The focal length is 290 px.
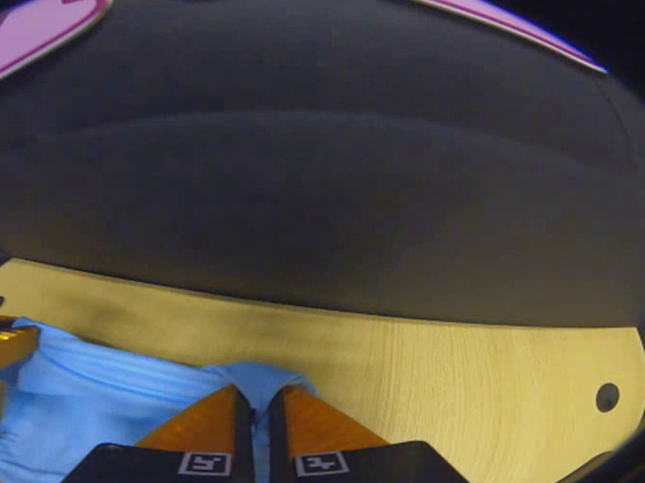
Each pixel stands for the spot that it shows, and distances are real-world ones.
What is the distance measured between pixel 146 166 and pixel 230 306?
206 mm

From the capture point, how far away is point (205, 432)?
7.7 cm

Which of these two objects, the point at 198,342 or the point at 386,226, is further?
the point at 198,342

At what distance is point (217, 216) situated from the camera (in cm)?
21.9

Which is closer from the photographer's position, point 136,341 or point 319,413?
point 319,413

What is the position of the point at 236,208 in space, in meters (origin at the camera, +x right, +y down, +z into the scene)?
(-0.063, -0.029, 0.211)

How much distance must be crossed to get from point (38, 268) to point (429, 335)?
24.18 inches

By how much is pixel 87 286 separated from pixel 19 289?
0.545 feet

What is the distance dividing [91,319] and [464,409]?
0.452m

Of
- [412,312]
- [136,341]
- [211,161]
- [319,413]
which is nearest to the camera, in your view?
[319,413]

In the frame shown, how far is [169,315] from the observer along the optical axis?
0.946ft

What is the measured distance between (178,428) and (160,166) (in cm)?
18.9

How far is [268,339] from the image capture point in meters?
0.285

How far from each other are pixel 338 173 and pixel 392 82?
7.9 centimetres

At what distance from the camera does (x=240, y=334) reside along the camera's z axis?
11.22 inches

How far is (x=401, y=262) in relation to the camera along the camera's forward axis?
9.45 inches

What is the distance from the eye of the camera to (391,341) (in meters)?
0.297

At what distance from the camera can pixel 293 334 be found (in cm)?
29.4

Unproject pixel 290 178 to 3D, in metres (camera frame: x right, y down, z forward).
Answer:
(-0.020, -0.048, 0.186)

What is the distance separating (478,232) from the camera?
0.199 m

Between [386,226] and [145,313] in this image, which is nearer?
[386,226]

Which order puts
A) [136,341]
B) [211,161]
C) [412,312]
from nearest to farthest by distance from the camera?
[211,161]
[136,341]
[412,312]

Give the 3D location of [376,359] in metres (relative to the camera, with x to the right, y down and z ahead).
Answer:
(0.063, 0.135, 0.275)
